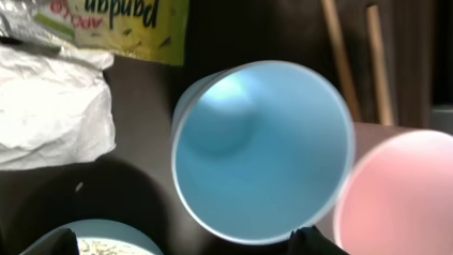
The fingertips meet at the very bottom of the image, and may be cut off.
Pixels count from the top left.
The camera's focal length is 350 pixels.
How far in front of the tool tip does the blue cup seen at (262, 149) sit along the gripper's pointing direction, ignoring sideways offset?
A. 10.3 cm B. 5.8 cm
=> A. 10.3 cm
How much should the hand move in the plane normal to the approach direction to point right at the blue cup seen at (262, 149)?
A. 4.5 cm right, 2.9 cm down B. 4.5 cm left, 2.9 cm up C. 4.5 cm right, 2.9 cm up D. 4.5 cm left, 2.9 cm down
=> A. 4.5 cm right, 2.9 cm down
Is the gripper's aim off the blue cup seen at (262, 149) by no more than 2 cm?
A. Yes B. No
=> B. No
